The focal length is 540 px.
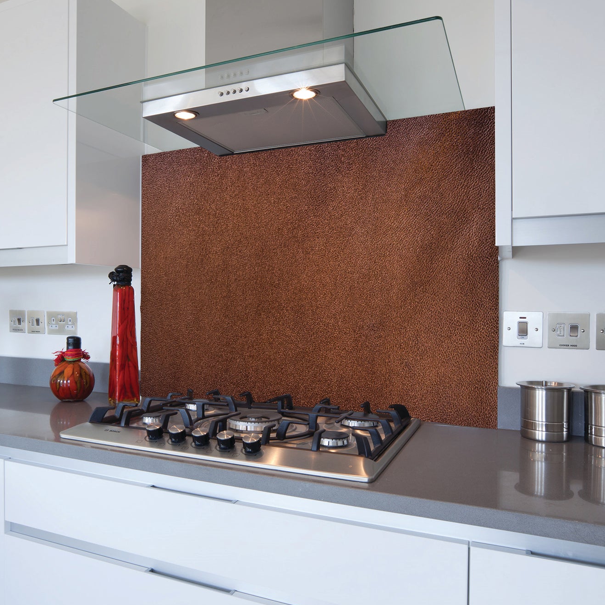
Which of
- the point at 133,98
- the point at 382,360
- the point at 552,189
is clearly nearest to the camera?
the point at 552,189

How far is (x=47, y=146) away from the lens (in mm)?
1699

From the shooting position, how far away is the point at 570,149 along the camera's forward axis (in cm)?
108

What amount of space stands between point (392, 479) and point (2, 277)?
78.8 inches

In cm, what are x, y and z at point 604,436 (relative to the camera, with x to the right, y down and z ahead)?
(70, 31, 126)

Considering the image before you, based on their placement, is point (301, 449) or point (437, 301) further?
point (437, 301)

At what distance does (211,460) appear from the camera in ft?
3.67

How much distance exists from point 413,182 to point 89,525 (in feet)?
4.00

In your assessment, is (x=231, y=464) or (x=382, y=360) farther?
(x=382, y=360)

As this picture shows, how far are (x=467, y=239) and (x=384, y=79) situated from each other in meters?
0.51

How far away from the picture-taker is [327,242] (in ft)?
5.44

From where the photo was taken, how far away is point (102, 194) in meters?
1.78

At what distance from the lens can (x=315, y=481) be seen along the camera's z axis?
1.01 m

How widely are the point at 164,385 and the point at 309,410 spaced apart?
1.99 ft

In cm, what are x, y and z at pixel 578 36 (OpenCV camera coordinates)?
(55, -53, 108)

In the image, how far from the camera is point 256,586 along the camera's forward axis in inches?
40.9

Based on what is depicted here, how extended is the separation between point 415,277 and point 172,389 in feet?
3.08

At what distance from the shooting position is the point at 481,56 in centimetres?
151

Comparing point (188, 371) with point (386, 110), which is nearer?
point (386, 110)

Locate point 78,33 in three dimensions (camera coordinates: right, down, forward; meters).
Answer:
(-0.70, -0.84, 1.65)

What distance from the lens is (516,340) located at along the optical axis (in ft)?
4.83

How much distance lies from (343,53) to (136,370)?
118 cm

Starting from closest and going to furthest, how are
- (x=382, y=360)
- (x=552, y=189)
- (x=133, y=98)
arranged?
1. (x=552, y=189)
2. (x=133, y=98)
3. (x=382, y=360)
